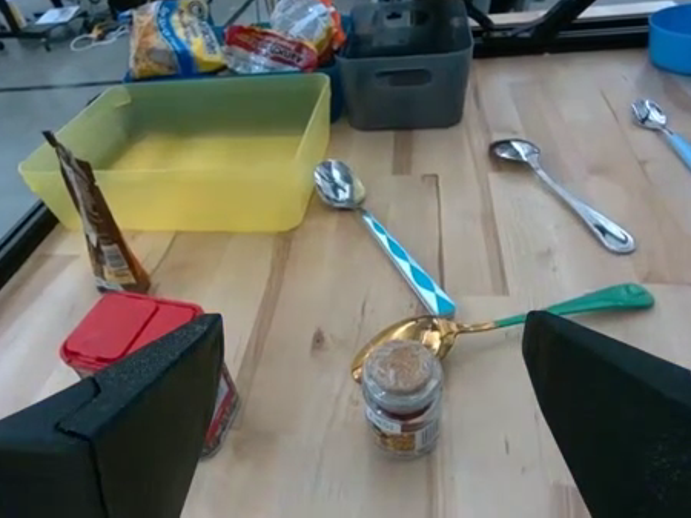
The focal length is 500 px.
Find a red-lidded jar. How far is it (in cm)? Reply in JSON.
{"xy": [120, 328], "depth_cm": 24.7}
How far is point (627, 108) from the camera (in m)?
0.514
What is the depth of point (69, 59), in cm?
373.3
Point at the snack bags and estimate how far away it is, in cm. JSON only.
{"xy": [175, 37], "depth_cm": 56.4}
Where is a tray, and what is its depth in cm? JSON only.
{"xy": [195, 156], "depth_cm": 54.8}
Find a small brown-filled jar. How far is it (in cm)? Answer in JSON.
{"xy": [398, 398], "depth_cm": 23.4}
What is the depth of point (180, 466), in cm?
8.5
